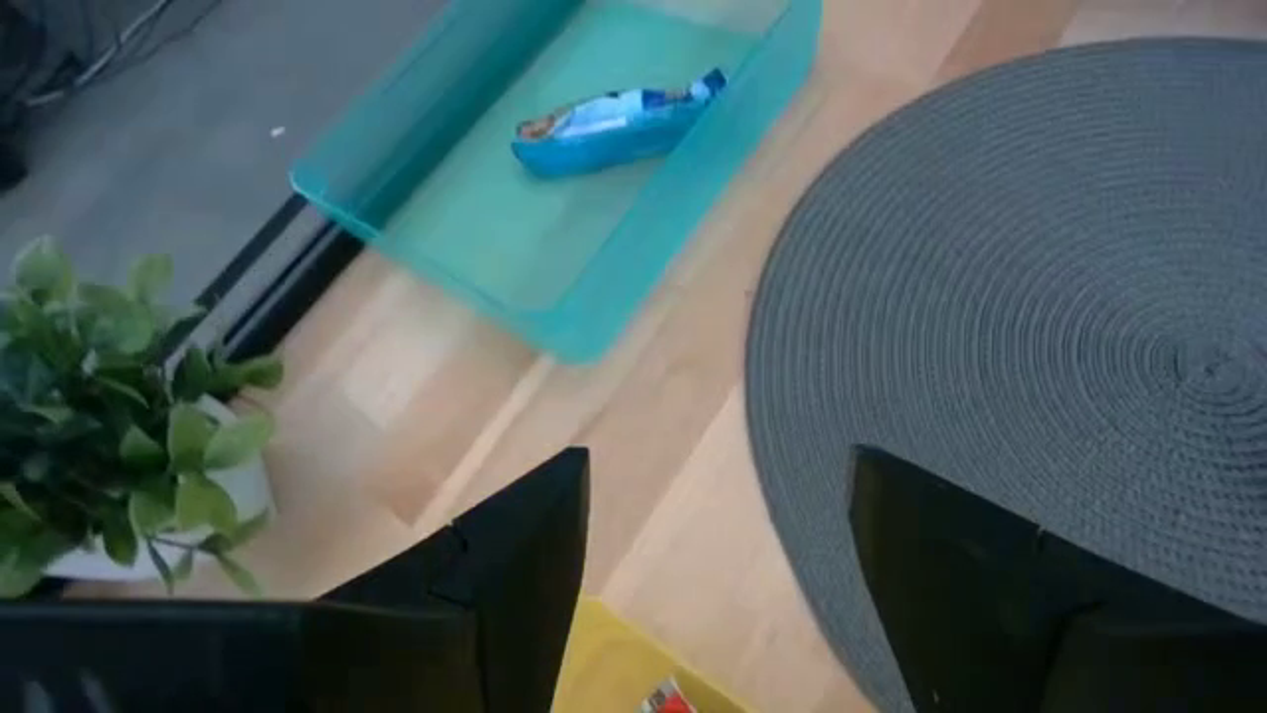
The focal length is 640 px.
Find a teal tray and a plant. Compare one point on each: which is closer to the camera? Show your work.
Teal tray: pixel (551, 250), depth: about 35.5 cm
Plant: pixel (111, 446), depth: about 24.3 cm
Depths: 24.3 < 35.5
Closer to the camera: plant
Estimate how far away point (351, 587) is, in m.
0.063
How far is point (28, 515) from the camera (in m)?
0.221
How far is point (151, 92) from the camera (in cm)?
223.3
